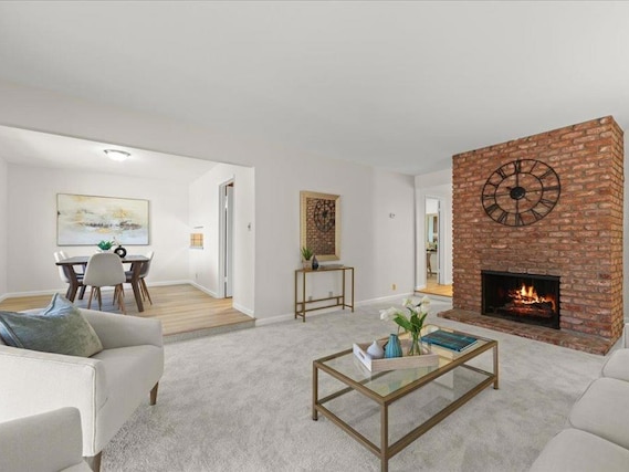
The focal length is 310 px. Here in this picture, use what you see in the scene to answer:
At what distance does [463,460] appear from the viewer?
158 centimetres

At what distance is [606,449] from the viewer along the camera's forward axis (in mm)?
1067

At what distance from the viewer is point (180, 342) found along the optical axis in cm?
344

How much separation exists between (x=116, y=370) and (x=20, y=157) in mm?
5403

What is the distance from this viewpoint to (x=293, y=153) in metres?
4.40

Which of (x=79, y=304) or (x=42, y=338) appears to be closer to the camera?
(x=42, y=338)

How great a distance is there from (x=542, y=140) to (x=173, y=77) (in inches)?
162

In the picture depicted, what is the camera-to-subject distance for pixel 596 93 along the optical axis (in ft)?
8.94

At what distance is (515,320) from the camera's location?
397 centimetres

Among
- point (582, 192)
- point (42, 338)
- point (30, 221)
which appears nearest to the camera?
point (42, 338)

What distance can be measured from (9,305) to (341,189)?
17.6 ft

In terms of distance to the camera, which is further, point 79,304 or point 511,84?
point 79,304

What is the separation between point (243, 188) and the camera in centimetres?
434

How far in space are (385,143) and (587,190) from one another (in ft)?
7.66

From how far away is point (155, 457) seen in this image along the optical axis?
162 cm

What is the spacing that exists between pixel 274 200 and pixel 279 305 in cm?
145

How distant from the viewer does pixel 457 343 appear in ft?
7.22

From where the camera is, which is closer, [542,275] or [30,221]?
[542,275]

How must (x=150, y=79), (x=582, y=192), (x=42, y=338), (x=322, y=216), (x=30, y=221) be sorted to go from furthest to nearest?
(x=30, y=221), (x=322, y=216), (x=582, y=192), (x=150, y=79), (x=42, y=338)

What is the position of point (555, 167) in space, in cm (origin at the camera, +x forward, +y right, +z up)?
(361, 286, 81)

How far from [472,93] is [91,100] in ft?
11.6

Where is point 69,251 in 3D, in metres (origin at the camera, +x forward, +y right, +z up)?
(5.96, -4.73, -0.30)

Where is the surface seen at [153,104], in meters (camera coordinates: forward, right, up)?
(3.02, -1.58, 1.29)
